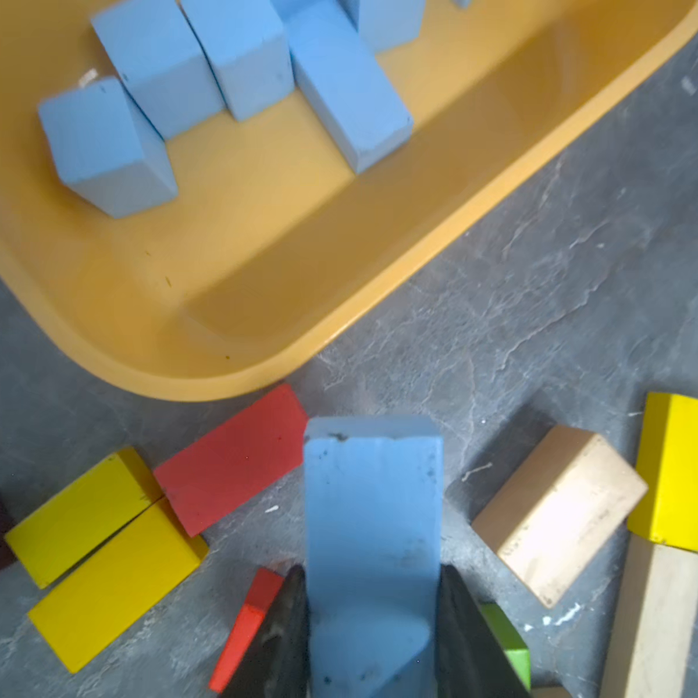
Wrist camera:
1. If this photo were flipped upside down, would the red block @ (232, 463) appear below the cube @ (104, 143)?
no
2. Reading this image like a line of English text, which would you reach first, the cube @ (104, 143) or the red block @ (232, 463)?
the cube
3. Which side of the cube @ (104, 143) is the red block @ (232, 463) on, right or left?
right
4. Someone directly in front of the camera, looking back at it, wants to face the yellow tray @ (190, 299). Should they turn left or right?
right
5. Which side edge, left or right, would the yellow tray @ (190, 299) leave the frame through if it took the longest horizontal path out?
right
